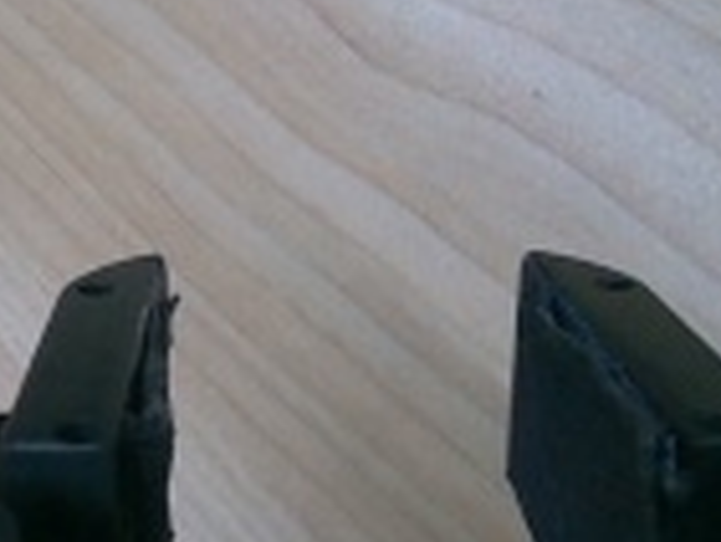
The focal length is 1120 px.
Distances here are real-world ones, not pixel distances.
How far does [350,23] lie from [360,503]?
0.072 meters

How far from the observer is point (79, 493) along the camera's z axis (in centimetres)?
7.1

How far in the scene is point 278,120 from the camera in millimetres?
168

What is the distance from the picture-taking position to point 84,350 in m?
0.083

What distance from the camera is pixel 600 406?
83 millimetres

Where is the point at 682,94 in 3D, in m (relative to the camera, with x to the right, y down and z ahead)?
(0.045, -0.025, 0.162)

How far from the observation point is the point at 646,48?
0.164 m

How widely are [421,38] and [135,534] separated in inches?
4.35

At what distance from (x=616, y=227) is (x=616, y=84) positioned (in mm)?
22

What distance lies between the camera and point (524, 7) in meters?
0.169

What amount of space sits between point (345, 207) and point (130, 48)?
4.5cm

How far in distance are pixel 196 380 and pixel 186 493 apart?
16 mm

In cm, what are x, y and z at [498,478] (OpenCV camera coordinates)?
(1.8, 2.7, 14.9)

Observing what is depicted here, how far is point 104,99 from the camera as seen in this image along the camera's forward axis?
0.173 m

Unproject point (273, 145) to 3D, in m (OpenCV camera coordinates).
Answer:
(-0.013, -0.019, 0.167)

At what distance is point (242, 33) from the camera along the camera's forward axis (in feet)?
0.568

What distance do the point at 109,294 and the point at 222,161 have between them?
0.076 m

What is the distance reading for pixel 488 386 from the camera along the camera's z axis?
15.3 cm
